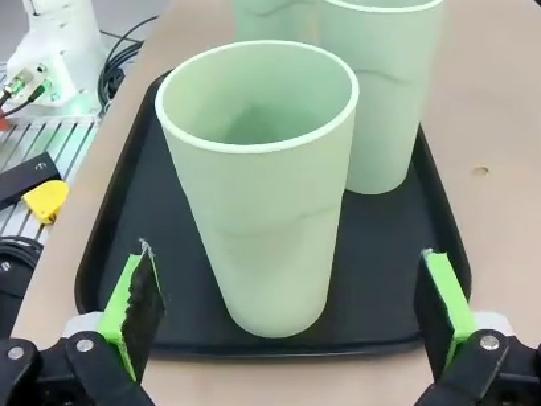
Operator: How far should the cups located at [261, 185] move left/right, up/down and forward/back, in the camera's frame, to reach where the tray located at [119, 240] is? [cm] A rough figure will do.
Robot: left: 11cm, then down: 6cm, then forward: 15cm
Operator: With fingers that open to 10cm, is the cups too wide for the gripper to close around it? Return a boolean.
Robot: false
